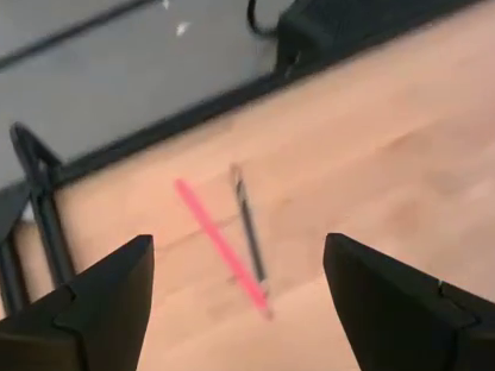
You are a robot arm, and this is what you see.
How far should the hand move laterally to line up with the pink pencil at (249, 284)? A rough figure will do. Don't use digits. right: three centimetres
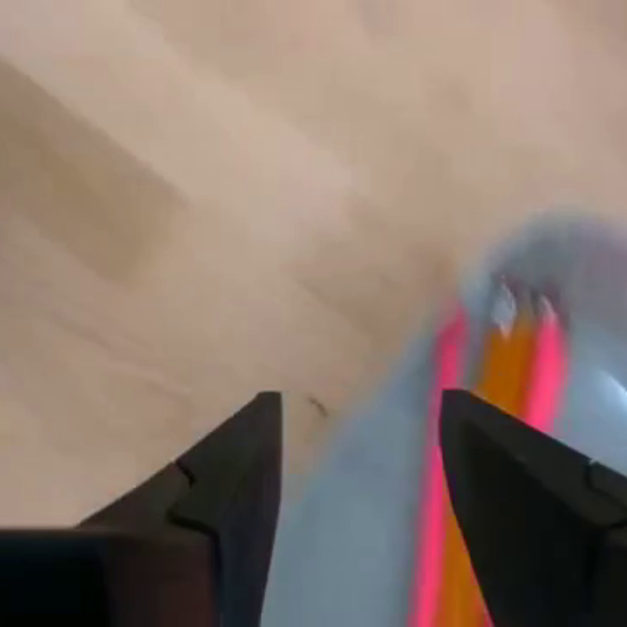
How far should the hand move laterally to line up with the pink pencil at (451, 337)? A rough figure will do. Don't use digits. right: four centimetres
